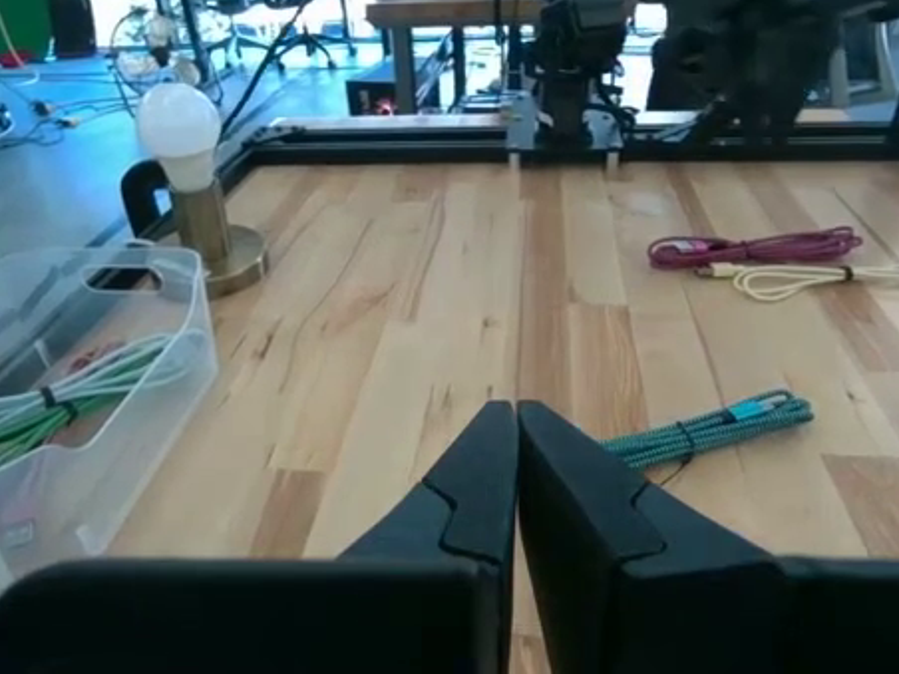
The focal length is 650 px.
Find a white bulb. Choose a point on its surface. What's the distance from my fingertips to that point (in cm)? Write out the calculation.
Where the fingertips would meet: at (517, 435), depth ≈ 11.0 cm
White bulb: at (178, 116), depth ≈ 46.2 cm
Forward = object depth − fingertip depth = 46.2 − 11.0 = 35.2 cm
Right of the fingertips ≈ -21.2 cm
Down from the fingertips ≈ -16.8 cm
Distance = √(forward² + right² + down²) = √(35.2² + (-21.2)² + (-16.8)²) = 44.4 cm
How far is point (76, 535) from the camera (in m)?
0.300
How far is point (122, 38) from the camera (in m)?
4.376
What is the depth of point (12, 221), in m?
2.854
